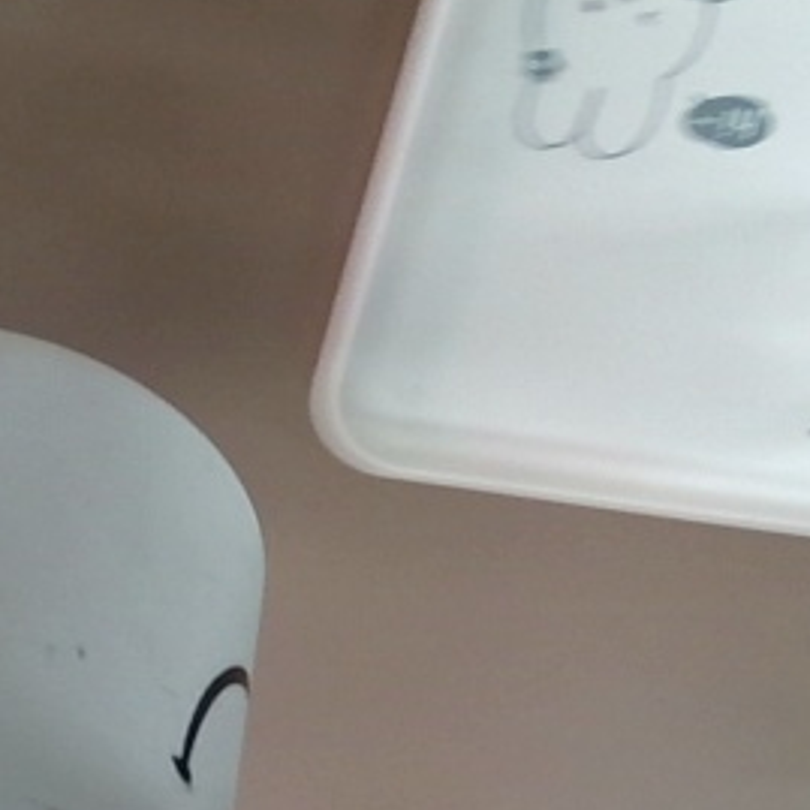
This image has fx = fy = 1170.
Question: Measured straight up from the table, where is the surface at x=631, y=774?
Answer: 0.0 cm.

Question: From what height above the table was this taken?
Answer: 33.7 cm.

